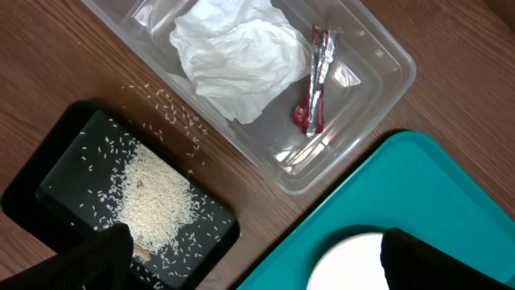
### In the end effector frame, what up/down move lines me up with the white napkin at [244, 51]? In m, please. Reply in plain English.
0.036 meters up in the wrist view.

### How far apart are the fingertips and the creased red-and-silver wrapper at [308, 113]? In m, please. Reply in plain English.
roughly 0.247 meters

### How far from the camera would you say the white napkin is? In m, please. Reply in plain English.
The white napkin sits about 0.317 meters away.

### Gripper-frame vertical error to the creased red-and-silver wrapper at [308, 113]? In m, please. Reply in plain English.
Shift 0.034 meters down.

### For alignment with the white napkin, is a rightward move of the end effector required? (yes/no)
No

